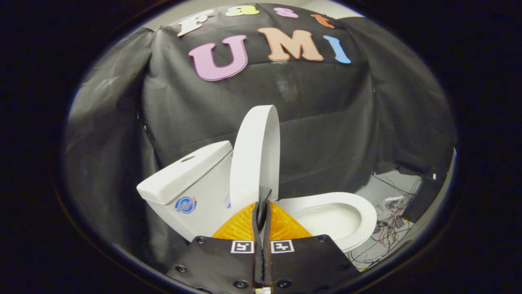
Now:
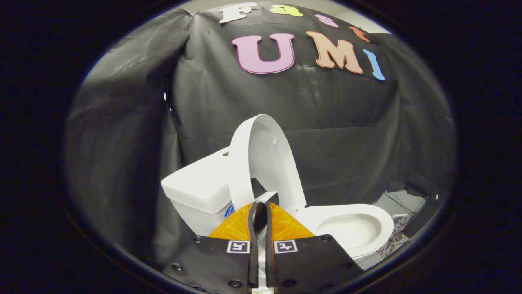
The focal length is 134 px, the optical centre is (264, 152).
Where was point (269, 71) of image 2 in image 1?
[225, 76]
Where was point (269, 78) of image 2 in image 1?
[226, 82]
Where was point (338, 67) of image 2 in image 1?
[294, 58]
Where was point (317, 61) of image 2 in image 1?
[269, 56]
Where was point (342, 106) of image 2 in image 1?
[304, 96]
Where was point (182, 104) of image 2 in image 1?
[152, 120]
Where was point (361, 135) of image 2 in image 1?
[332, 121]
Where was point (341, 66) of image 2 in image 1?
[297, 56]
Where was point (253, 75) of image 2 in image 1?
[211, 82]
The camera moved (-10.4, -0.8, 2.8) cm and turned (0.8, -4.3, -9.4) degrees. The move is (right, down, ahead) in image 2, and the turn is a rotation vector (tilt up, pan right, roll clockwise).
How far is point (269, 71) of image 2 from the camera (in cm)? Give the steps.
Match in image 1: (225, 76)
Lens distortion: too large to triangulate
Depth: about 51.6 cm
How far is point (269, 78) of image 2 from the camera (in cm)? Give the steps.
Match in image 1: (226, 82)
Lens distortion: too large to triangulate
Depth: about 53.1 cm
